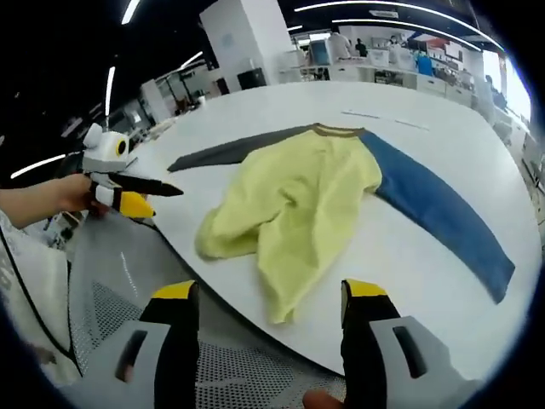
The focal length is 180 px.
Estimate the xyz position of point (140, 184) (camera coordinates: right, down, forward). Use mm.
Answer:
(-226, -38, 260)

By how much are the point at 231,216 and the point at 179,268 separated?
0.13 meters

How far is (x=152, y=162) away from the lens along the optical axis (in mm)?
695

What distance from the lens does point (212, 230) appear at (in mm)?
241

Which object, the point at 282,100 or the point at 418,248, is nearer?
the point at 418,248

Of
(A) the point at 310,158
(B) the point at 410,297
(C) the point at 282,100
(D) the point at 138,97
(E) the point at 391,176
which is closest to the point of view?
(B) the point at 410,297

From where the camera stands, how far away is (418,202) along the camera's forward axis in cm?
20.3

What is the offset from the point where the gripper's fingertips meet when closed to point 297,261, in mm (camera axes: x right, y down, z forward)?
(22, 8, 71)

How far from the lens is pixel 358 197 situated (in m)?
0.23

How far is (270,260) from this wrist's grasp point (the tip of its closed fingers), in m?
0.08

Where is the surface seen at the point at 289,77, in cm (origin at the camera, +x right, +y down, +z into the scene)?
(34.5, -220.2, 250.9)

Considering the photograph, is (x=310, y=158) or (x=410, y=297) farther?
(x=310, y=158)

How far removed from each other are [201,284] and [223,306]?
0.05 m

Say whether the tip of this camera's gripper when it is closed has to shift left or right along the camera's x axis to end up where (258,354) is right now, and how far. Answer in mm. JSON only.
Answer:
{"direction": "left", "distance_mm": 23}

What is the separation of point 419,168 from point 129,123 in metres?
6.63

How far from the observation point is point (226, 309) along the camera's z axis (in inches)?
7.60

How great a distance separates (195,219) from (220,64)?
3540 millimetres

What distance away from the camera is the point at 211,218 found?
295 millimetres

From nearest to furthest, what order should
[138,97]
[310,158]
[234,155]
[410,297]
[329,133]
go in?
[410,297] → [310,158] → [329,133] → [234,155] → [138,97]

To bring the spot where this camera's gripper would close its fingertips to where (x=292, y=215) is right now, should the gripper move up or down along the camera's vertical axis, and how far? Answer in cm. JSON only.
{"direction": "up", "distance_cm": 4.2}

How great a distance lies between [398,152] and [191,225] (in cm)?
43.7

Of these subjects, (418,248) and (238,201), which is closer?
(418,248)

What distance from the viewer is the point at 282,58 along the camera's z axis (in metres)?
2.32

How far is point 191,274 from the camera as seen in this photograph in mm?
245

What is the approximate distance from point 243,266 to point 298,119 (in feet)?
1.51

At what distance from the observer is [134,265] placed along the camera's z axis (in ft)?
0.93

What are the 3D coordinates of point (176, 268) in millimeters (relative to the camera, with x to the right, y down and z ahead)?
(-152, 104, 257)
